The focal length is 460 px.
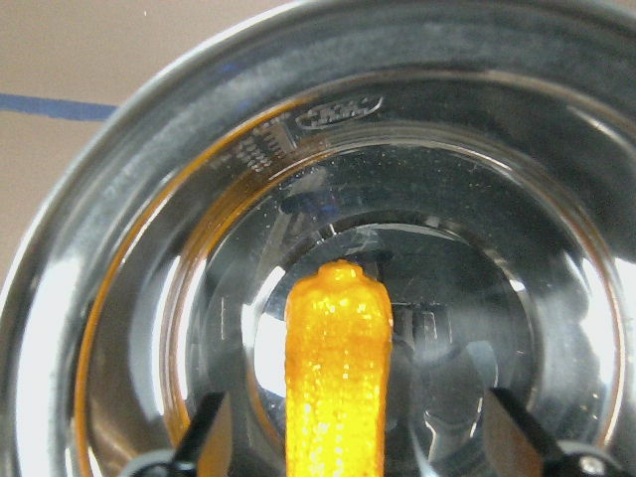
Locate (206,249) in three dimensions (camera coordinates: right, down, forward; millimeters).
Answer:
(-48, 6, 186)

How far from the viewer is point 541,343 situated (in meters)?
0.205

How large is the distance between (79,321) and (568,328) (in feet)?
0.620

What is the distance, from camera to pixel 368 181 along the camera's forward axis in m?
0.196

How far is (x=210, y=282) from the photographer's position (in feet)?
0.638

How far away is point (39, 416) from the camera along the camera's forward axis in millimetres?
129

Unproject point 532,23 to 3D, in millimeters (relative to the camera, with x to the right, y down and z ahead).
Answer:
(57, -58, 125)

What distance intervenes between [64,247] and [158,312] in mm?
57

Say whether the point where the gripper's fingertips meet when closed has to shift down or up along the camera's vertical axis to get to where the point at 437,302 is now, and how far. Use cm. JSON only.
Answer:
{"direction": "up", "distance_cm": 3.0}

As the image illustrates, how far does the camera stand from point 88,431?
0.144 m

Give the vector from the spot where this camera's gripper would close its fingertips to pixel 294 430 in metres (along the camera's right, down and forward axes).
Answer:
(-0.021, 0.009, 0.003)

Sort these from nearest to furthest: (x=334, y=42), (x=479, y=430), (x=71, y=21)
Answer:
(x=334, y=42)
(x=479, y=430)
(x=71, y=21)

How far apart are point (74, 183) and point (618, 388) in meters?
0.214

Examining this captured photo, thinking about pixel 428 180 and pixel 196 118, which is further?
pixel 428 180

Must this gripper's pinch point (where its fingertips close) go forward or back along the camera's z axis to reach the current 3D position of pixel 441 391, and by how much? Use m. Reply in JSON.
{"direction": "forward", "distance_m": 0.049}

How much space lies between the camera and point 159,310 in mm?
176

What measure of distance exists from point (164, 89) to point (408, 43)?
7.0 centimetres

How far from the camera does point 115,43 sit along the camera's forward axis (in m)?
0.238

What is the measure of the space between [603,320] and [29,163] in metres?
0.287

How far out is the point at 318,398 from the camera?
6.23 inches

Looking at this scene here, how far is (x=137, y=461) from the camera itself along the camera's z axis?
112mm

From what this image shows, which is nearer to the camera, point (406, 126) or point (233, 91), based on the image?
point (233, 91)

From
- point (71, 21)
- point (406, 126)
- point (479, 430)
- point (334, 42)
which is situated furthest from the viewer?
point (71, 21)

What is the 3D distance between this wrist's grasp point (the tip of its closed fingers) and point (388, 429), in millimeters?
60

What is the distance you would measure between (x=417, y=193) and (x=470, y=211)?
0.96 inches

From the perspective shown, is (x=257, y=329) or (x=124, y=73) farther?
(x=124, y=73)

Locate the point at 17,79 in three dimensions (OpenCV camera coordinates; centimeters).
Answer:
(-16.2, -8.2, 24.1)
